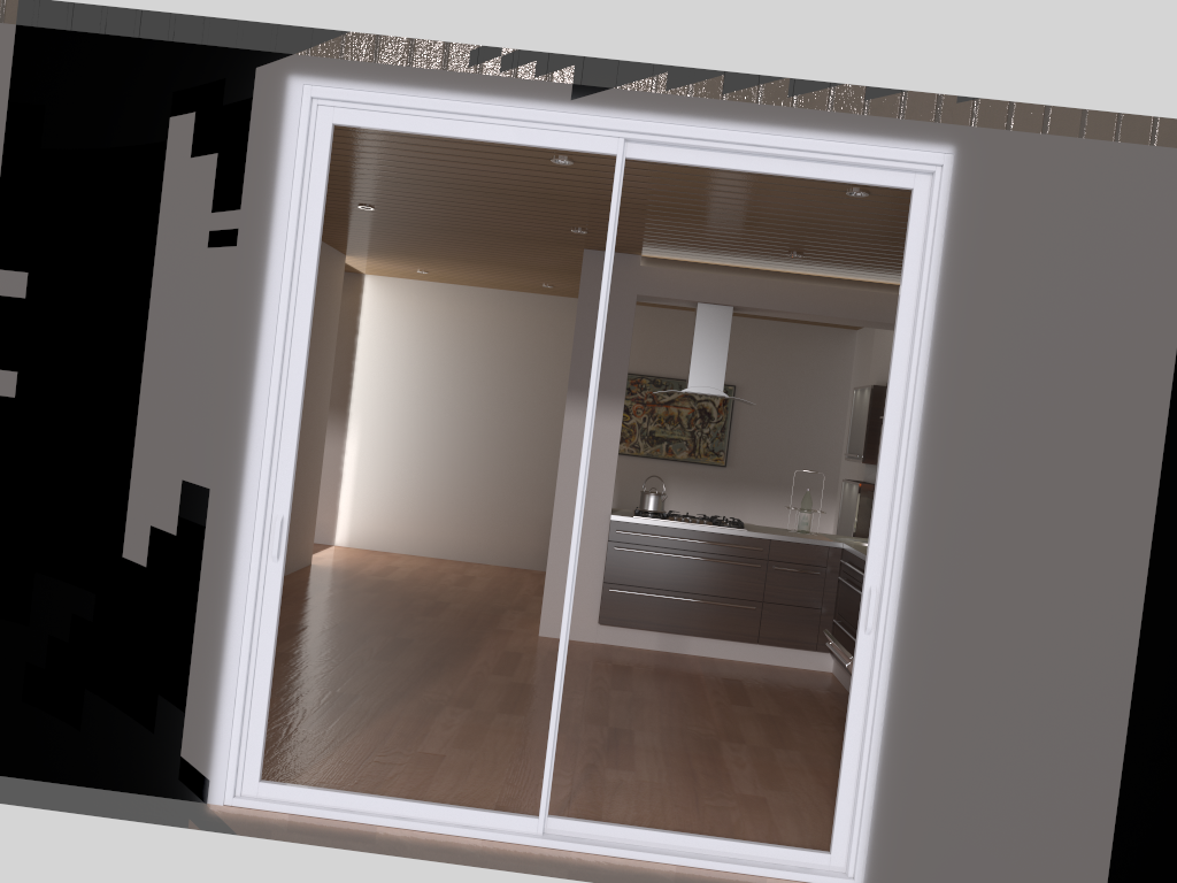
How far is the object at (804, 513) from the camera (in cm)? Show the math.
Opposite edges: (808, 489), (801, 532)
Physical size ~ 31.4 cm
Size in the image = sqrt((808 - 801)**2 + (532 - 489)**2) = 44 px
Focal length ~ 1020 px
Depth = focal length * physical size / size in the image = 1020 * 31.4 / 44 = 727.9 cm
